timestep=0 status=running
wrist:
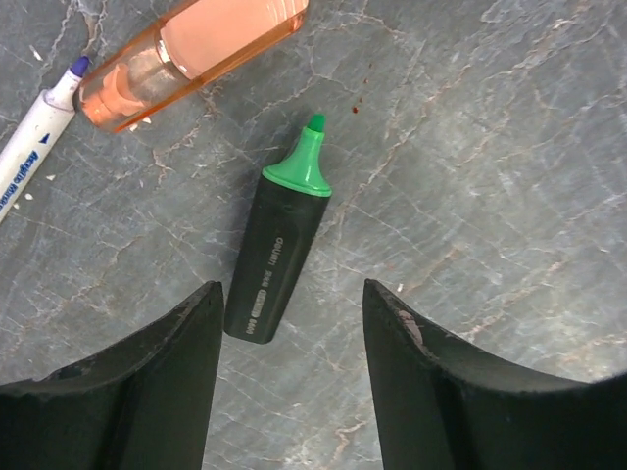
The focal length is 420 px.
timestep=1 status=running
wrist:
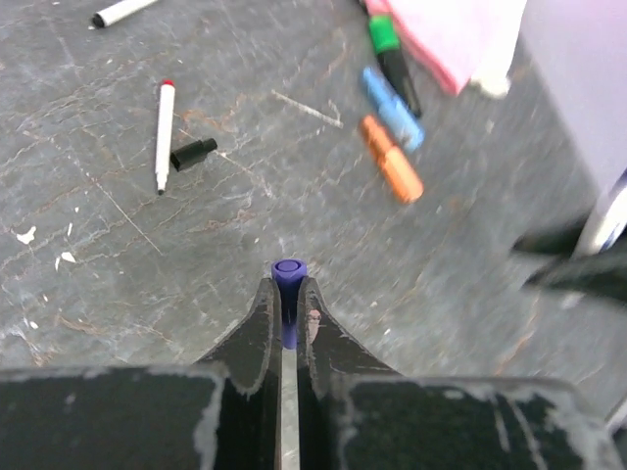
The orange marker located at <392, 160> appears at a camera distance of 375 mm.
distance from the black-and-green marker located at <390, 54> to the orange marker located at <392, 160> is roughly 112 mm
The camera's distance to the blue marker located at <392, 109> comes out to 384 mm.
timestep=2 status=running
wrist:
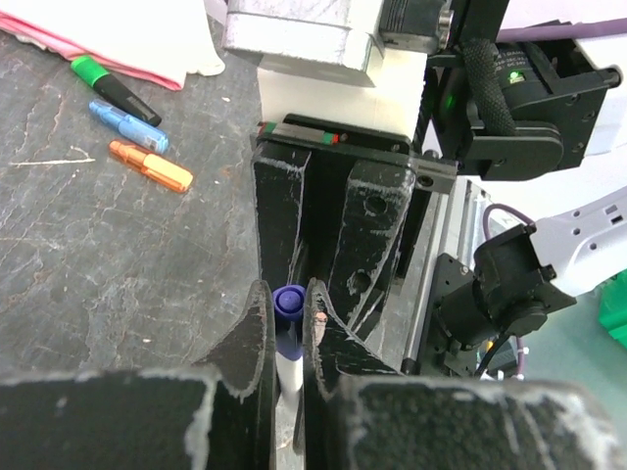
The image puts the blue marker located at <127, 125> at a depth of 415 mm.
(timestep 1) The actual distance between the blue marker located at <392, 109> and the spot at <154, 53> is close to 204 mm.
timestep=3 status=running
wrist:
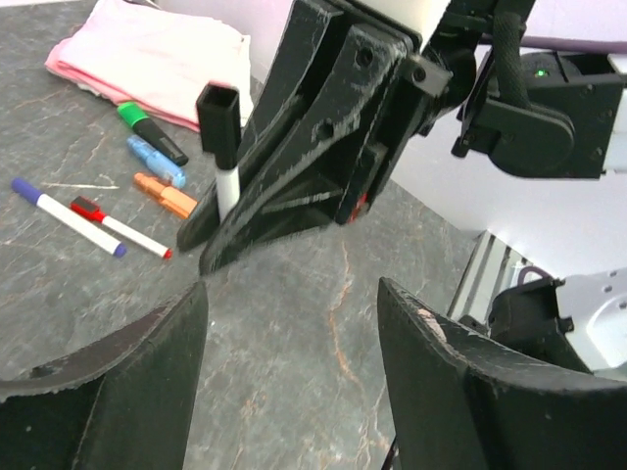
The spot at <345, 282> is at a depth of 485 mm.
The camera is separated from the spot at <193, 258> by 419 mm.
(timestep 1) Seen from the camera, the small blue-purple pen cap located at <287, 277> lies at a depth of 136 mm.
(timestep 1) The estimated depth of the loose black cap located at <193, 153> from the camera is 291 mm.
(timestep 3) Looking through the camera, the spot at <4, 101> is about 445 mm away.
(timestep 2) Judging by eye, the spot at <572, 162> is 243 mm from the camera.
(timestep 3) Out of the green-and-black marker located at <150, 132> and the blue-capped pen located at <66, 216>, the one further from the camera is the green-and-black marker.
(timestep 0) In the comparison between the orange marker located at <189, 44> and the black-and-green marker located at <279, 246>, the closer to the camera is the orange marker.
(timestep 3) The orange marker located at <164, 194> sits 440 mm from the camera.
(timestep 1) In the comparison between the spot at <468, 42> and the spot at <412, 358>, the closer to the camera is the spot at <412, 358>.
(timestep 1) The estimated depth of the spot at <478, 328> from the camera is 390 mm.
